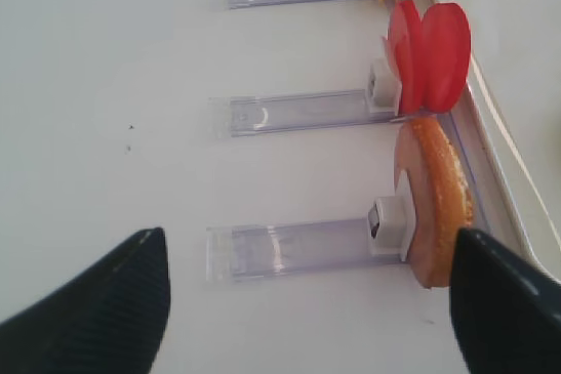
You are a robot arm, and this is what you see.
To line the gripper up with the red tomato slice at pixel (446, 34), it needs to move 96 mm right.
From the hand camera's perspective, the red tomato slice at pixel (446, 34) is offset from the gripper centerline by 8 mm up.
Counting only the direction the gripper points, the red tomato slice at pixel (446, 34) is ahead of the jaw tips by 236 mm.
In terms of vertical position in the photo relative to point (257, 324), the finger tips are further up.
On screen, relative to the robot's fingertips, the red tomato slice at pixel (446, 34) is higher.
